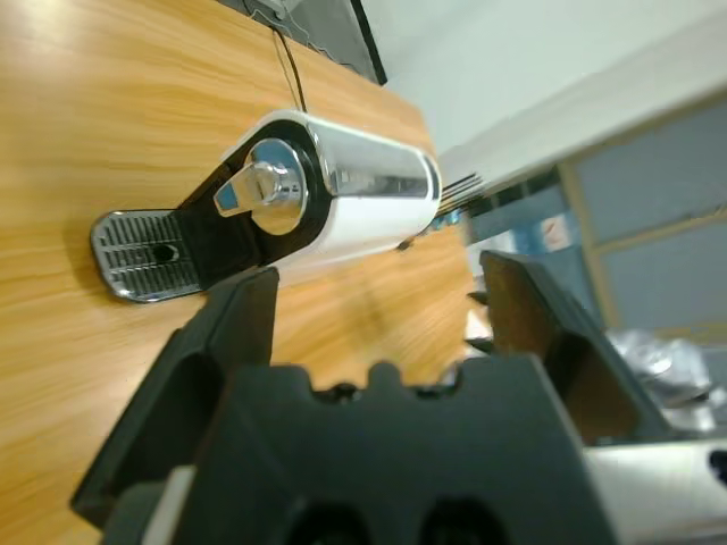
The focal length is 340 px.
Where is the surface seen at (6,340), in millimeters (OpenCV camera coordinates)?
(-257, 32, 229)

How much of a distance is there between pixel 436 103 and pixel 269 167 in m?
2.367

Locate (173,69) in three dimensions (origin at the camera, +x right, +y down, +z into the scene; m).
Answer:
(-0.231, -0.263, 0.390)

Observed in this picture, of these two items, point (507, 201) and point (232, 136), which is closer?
point (232, 136)

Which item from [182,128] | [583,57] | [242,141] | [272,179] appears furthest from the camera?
[583,57]

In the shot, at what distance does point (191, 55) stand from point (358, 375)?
19.02 inches

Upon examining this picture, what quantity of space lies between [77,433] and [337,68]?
28.96 inches

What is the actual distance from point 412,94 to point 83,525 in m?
2.620

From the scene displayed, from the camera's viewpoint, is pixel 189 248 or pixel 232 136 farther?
pixel 232 136

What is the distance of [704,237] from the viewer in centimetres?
181.3

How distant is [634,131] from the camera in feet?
6.193

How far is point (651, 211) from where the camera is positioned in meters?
1.916

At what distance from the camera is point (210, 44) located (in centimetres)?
44.4

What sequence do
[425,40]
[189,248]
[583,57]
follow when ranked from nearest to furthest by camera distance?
[189,248] → [583,57] → [425,40]

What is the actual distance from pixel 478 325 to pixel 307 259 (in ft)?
2.625

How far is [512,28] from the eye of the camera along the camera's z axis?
187.9 cm

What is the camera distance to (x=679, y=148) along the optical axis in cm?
179.3

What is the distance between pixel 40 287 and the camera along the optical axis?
252 mm

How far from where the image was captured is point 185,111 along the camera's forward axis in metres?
0.391

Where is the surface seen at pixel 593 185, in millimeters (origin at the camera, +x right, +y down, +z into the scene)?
(1351, -660, 2041)

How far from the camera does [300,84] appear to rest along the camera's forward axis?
0.578 m

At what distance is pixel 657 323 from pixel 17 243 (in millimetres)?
2646
